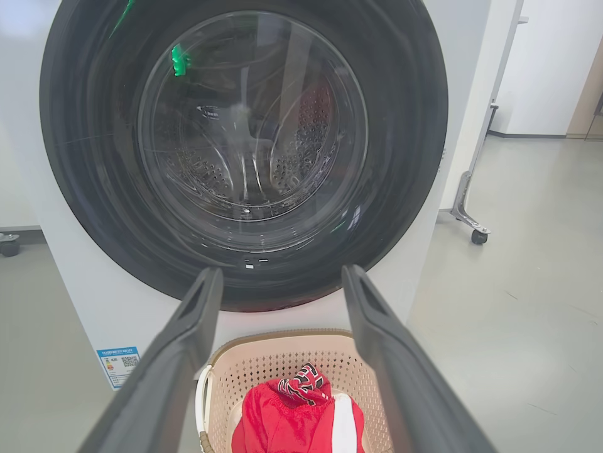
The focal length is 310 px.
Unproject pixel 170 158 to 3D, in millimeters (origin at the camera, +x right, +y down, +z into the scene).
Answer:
(-182, -94, 420)

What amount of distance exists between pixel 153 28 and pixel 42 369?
2.234ft

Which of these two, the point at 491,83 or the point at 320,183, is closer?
the point at 320,183

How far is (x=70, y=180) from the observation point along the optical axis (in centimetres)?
34.6

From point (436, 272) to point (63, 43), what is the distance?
1.052 m

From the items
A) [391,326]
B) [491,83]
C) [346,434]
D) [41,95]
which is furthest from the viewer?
[491,83]

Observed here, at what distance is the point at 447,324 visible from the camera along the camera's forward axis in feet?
2.635

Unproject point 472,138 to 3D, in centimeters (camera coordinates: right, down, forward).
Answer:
(65.0, -33.4, 121.9)

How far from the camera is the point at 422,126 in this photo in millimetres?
411

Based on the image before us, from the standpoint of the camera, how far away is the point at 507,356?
71.6 centimetres

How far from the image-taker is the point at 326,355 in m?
0.571

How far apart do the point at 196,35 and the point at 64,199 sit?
0.268 metres

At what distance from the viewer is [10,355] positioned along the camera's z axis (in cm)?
58.7

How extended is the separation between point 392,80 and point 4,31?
0.443 meters

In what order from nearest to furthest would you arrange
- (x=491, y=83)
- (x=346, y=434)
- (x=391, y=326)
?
(x=391, y=326) → (x=346, y=434) → (x=491, y=83)

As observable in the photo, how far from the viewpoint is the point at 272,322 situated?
0.555m

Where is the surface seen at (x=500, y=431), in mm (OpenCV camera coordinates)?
(363, 372, 548)

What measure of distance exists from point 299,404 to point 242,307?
0.633 ft

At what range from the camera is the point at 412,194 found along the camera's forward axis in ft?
1.467

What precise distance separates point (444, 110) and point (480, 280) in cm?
78.6

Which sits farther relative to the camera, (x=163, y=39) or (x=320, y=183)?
(x=320, y=183)

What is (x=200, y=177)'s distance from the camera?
0.444 metres
